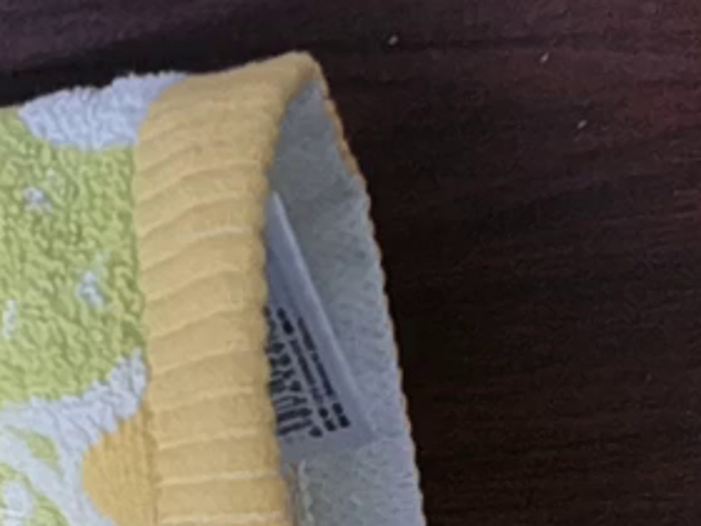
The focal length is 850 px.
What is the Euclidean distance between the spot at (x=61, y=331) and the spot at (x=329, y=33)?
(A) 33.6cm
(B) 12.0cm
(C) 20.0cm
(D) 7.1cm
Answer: (D)
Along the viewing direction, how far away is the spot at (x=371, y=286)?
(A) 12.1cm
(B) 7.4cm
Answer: (A)
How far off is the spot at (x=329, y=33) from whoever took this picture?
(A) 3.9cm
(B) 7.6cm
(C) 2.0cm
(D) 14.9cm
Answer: (D)
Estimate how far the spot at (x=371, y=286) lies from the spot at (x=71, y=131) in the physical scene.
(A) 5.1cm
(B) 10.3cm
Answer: (A)
